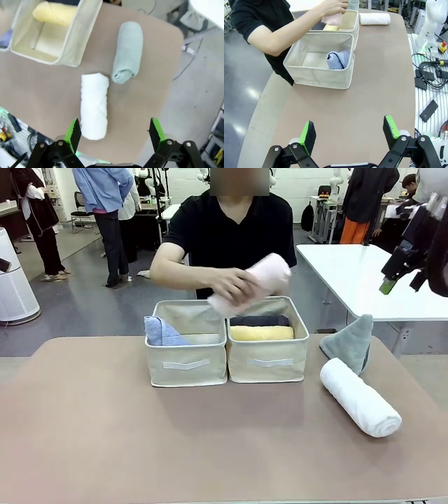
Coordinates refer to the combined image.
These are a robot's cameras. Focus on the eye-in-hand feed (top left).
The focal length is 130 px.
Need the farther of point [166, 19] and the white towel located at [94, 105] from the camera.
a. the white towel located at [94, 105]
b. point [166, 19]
b.
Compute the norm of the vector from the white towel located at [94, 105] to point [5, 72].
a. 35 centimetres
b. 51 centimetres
b.
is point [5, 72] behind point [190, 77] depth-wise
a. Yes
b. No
b.
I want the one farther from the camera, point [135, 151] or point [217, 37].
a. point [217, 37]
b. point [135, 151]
a.
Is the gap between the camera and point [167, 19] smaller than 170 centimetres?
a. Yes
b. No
a.
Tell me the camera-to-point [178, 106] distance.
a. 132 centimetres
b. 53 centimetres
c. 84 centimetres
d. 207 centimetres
a.
